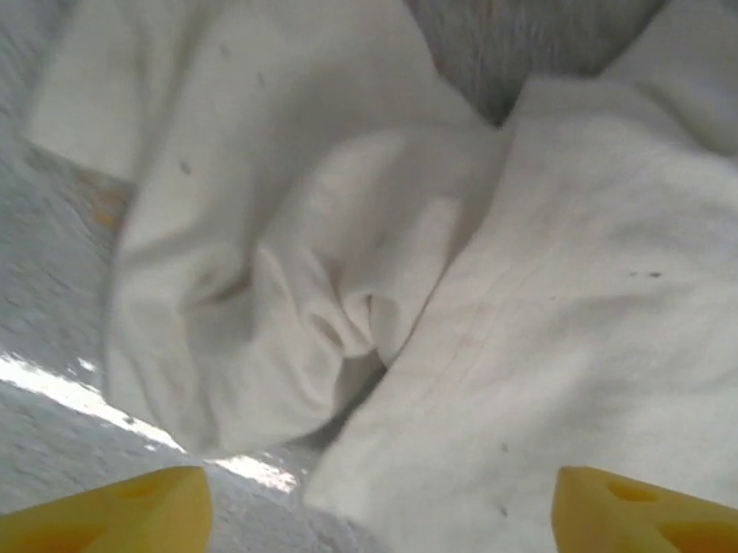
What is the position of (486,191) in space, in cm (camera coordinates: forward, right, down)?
(15.4, 3.4, -2.4)

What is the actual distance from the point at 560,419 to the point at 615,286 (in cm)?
4.5

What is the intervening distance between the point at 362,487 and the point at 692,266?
13.4 cm

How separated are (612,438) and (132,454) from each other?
16.8cm

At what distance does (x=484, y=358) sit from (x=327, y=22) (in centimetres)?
12.2

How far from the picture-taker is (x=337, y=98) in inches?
7.41

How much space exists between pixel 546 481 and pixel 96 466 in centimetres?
16.0

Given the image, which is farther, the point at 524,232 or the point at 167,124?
the point at 167,124

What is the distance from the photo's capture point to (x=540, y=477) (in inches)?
6.79

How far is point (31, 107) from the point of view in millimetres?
155

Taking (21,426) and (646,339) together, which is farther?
(21,426)

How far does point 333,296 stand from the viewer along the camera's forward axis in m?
0.162

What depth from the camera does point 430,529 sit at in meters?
0.196

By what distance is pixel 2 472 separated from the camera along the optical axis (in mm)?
179

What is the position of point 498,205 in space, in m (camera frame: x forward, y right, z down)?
(0.148, 0.036, -0.020)

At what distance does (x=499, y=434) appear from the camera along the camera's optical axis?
171mm

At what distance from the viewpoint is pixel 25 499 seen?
0.606ft

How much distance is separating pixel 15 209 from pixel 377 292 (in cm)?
11.2

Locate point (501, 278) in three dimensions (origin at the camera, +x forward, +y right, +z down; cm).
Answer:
(15.3, 3.8, 0.1)

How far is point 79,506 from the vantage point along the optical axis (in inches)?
2.90

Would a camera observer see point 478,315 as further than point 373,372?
No
